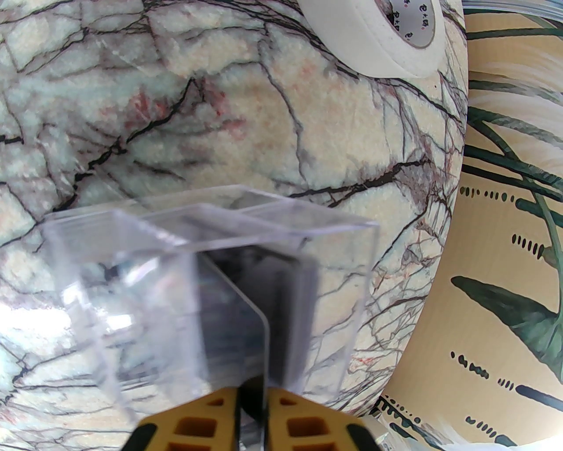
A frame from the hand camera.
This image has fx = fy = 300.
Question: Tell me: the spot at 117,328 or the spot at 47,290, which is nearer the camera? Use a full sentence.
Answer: Of the two, the spot at 117,328 and the spot at 47,290, the one nearest the camera is the spot at 47,290.

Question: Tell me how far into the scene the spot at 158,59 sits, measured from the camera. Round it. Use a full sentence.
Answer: The spot at 158,59 is at a depth of 10 centimetres.

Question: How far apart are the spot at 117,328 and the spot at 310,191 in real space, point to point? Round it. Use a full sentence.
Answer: Between the spot at 117,328 and the spot at 310,191, the distance is 13 centimetres.

